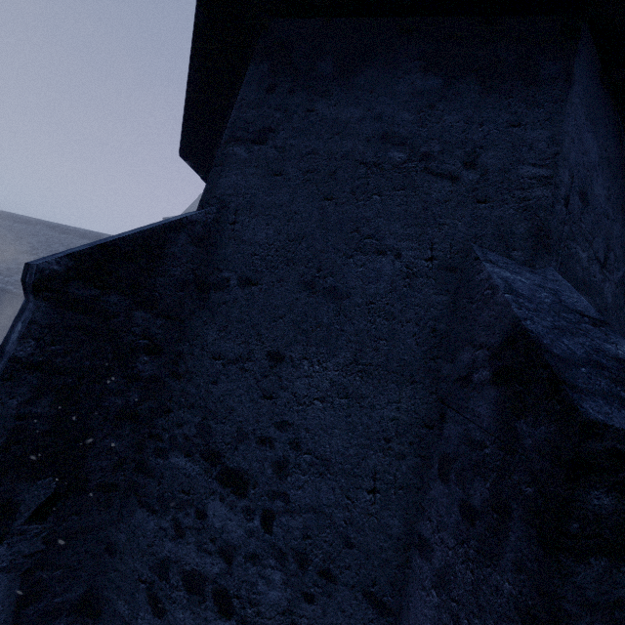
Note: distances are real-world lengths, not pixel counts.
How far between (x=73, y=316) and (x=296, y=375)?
164cm

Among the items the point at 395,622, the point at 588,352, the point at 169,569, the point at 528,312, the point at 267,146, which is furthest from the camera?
the point at 267,146

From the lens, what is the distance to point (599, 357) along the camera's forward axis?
61.0 inches

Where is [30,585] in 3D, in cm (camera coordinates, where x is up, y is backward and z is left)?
(-193, -221, 200)

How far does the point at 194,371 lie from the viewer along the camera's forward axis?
2715 millimetres

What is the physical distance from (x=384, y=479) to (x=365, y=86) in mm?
3397

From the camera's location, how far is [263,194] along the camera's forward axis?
2.94m

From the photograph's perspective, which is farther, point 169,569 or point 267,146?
point 267,146

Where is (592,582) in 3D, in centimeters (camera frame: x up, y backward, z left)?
(-102, -117, -105)

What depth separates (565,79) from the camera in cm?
254

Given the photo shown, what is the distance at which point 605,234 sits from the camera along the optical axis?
3.26m

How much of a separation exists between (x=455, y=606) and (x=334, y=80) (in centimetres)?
403

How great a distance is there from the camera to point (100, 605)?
247 cm

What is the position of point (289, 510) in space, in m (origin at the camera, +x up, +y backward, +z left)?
(-1.47, -2.32, 0.17)

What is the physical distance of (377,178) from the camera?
8.93 feet

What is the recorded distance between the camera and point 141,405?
2.63 metres

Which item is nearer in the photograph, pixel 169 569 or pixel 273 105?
pixel 169 569

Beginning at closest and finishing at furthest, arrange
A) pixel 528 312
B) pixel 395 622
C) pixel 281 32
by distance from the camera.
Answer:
pixel 528 312 < pixel 395 622 < pixel 281 32

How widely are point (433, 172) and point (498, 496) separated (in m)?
2.35

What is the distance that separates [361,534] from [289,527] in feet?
1.72

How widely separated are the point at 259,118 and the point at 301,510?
3529mm

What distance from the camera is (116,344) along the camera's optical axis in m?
2.42

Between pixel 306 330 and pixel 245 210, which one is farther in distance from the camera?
pixel 245 210
